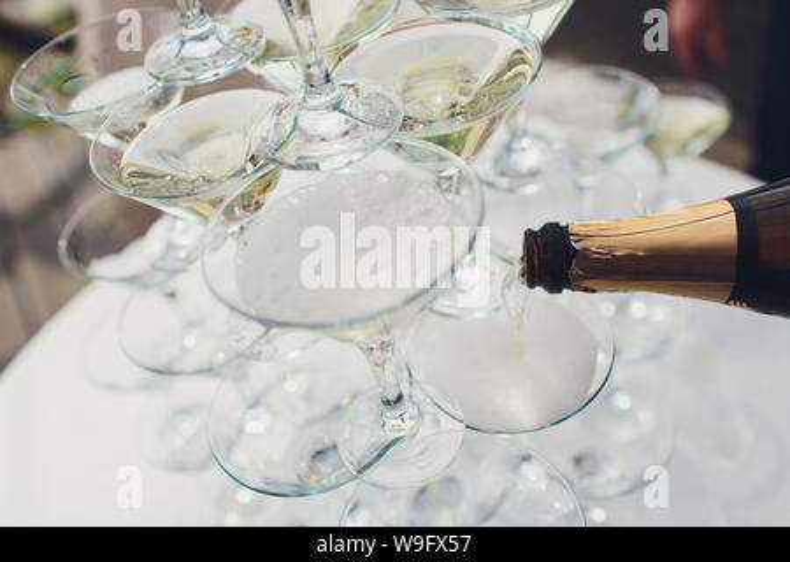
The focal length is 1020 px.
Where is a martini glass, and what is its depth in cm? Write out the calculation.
Pixel: (364, 292)
Edge pixels: (346, 169), (392, 485)
Apparent span = sqrt((392 - 346)**2 + (485 - 169)**2) = 319 px
True span ~ 12.8 cm
Distance = focal length * true span / apparent span = 1020 * 12.8 / 319 = 40.9 cm
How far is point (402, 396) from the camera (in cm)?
50.0
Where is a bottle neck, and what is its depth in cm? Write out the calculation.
Pixel: (659, 253)
Edge pixels: (574, 259), (736, 248)
Apparent span = sqrt((736 - 574)**2 + (259 - 248)**2) = 162 px
True span ~ 7.1 cm
Distance = focal length * true span / apparent span = 1020 * 7.1 / 162 = 44.7 cm
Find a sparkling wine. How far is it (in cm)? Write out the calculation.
Pixel: (341, 278)
Edge pixels: (239, 288), (452, 202)
Apparent span = sqrt((452 - 239)**2 + (288 - 202)**2) = 230 px
True span ~ 9.1 cm
Distance = focal length * true span / apparent span = 1020 * 9.1 / 230 = 40.4 cm
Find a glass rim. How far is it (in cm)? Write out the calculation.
Pixel: (355, 318)
Edge pixels: (218, 297), (481, 216)
Apparent span = sqrt((481 - 218)**2 + (297 - 216)**2) = 275 px
True span ~ 9.8 cm
Distance = focal length * true span / apparent span = 1020 * 9.8 / 275 = 36.3 cm
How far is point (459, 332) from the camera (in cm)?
49.2
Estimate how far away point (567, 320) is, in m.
0.481
